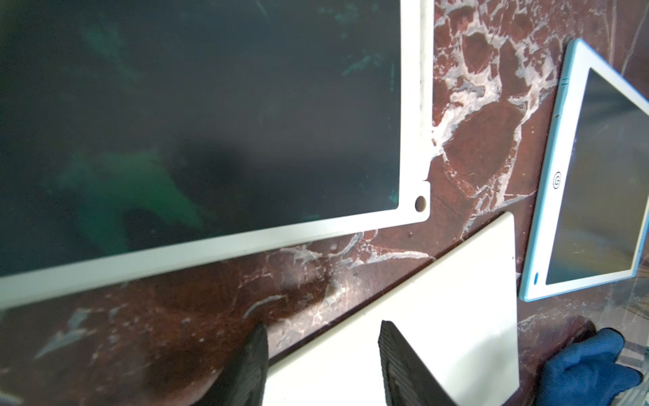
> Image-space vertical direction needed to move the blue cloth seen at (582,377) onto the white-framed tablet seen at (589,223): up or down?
Up
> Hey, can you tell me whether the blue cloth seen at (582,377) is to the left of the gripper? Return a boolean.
False
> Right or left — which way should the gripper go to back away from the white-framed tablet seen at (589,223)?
Left
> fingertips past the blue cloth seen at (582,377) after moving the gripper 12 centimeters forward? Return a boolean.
True
